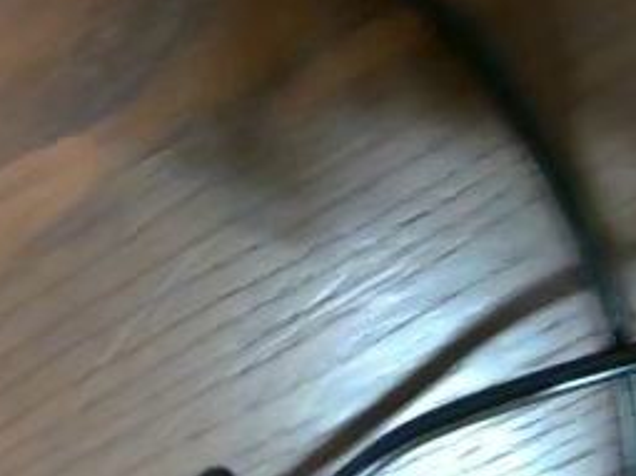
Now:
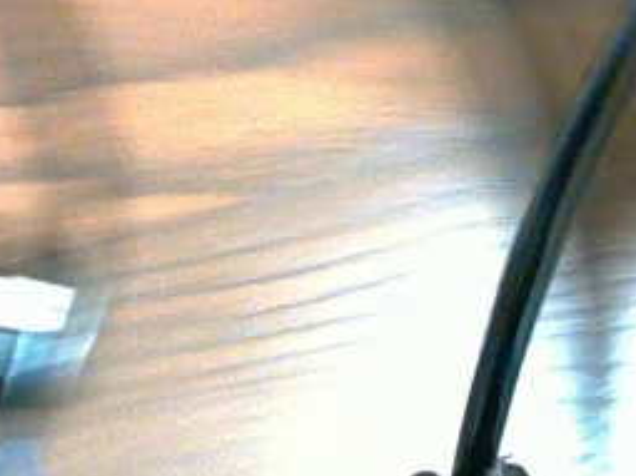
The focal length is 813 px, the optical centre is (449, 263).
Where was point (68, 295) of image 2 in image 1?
out of view
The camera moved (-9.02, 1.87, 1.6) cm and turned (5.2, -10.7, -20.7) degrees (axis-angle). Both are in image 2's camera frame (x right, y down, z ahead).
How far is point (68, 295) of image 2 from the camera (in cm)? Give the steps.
In image 1: out of view, so can't triangulate
Depth ≈ 17.9 cm
